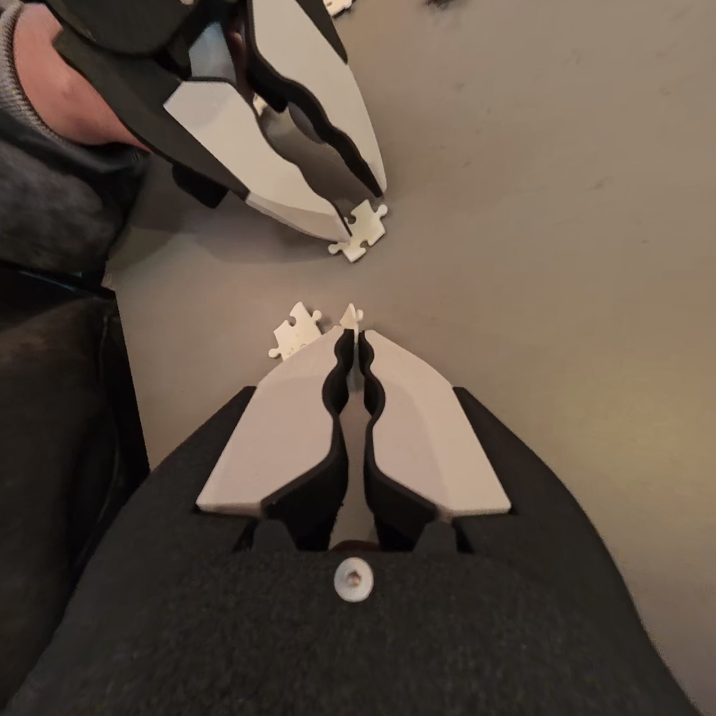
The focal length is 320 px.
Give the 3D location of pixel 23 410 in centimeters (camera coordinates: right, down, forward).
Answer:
(-18.5, 2.9, 17.6)

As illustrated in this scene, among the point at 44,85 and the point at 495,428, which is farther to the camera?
the point at 44,85

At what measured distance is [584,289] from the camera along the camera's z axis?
0.455 feet

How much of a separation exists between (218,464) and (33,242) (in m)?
0.28

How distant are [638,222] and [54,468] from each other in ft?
1.02

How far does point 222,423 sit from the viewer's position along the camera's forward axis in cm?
8.1

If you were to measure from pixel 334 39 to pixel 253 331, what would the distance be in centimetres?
14.6

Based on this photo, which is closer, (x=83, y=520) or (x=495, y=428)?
(x=495, y=428)

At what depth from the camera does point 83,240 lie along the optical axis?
0.24m

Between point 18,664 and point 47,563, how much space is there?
3.9 centimetres

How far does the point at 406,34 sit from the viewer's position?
207 millimetres

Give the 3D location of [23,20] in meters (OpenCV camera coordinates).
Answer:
(-0.150, -0.152, 0.144)

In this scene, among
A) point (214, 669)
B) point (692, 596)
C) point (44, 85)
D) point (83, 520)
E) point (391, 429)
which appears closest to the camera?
point (214, 669)

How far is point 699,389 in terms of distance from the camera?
11.8 cm

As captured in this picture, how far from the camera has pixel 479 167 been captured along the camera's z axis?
169mm

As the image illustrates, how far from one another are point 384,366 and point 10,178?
0.866 ft

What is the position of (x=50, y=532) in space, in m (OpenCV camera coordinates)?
(-0.159, 0.090, 0.165)

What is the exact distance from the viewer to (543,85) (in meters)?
0.17

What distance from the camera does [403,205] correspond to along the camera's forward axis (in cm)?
18.0

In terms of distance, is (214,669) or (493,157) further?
(493,157)

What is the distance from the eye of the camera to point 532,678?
0.04 m

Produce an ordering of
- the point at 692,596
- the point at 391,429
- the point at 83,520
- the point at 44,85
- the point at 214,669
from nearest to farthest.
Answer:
1. the point at 214,669
2. the point at 391,429
3. the point at 692,596
4. the point at 44,85
5. the point at 83,520

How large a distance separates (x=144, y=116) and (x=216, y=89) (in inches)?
1.18
